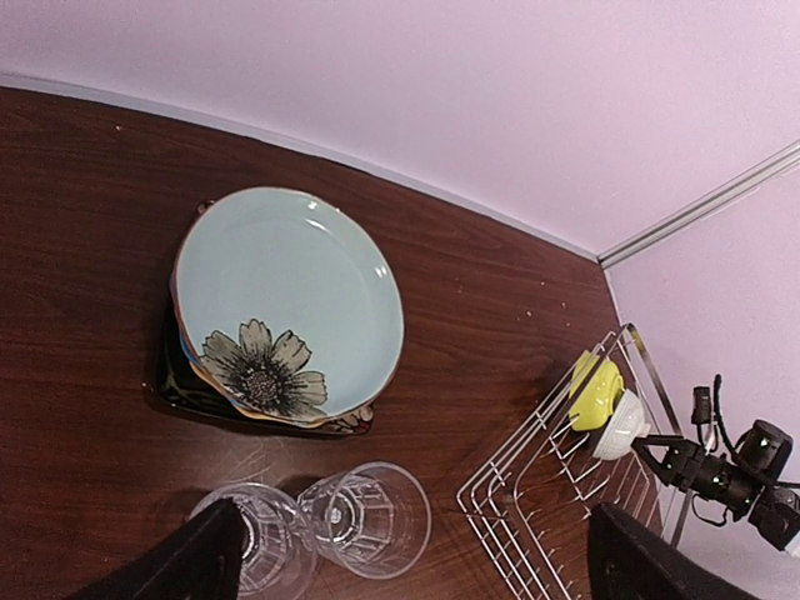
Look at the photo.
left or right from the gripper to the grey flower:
left
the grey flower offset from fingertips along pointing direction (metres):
0.18
